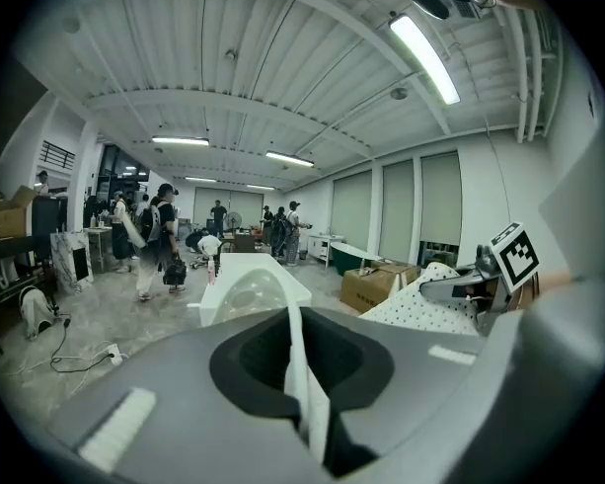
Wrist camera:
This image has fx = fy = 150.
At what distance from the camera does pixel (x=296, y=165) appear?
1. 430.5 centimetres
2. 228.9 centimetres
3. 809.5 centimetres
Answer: 1
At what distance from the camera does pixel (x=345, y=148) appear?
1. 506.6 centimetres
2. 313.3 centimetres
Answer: 2
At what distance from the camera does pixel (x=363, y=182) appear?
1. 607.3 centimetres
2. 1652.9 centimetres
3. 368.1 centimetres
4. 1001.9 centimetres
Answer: 3
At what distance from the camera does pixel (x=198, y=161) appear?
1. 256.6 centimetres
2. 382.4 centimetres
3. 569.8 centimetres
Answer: 2
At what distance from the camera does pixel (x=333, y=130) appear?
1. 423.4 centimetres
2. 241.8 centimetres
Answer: 2
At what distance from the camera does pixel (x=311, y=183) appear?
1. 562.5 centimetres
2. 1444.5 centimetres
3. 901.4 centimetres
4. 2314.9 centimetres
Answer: 1
